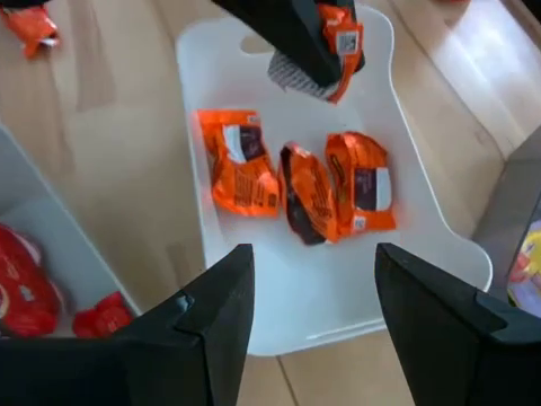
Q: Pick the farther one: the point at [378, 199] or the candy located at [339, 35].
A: point at [378, 199]
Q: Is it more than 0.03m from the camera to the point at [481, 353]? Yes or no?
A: Yes.
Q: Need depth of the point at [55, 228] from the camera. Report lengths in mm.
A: 253
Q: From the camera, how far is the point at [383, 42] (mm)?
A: 239
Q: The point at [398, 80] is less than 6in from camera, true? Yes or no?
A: No.
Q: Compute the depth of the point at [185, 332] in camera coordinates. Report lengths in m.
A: 0.059
